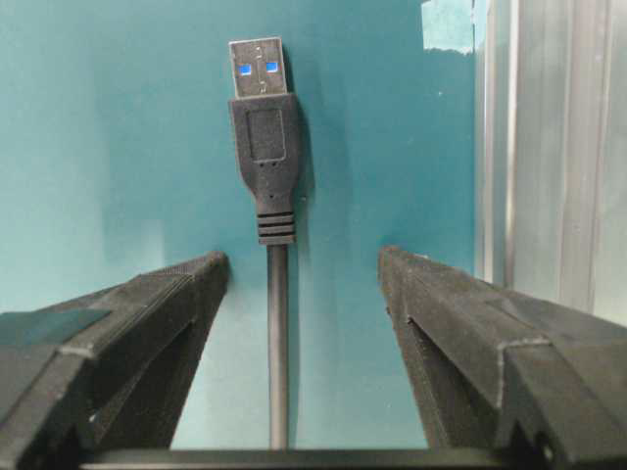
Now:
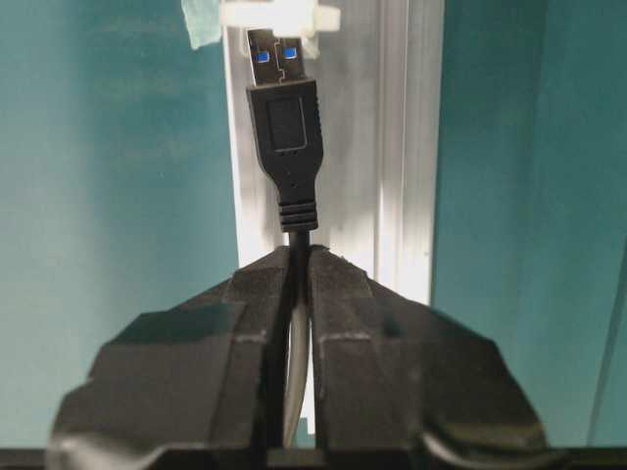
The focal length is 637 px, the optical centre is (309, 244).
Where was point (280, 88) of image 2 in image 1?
moved
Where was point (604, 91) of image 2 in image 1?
out of view
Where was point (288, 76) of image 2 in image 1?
moved
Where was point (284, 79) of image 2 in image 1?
moved
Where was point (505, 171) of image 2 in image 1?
out of view
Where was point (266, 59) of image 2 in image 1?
moved
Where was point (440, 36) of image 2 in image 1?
out of view
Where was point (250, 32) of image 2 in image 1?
moved
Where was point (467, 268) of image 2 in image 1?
out of view
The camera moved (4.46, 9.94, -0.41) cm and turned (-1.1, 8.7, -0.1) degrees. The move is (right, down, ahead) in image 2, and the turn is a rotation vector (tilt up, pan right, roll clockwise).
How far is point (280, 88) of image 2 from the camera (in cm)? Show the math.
Same point in image 1: it moved, so can't triangulate
Depth by eye ≈ 15.0 cm
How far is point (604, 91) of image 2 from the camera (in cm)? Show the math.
Same point in image 1: out of view, so can't triangulate
Depth by eye ≈ 21.4 cm
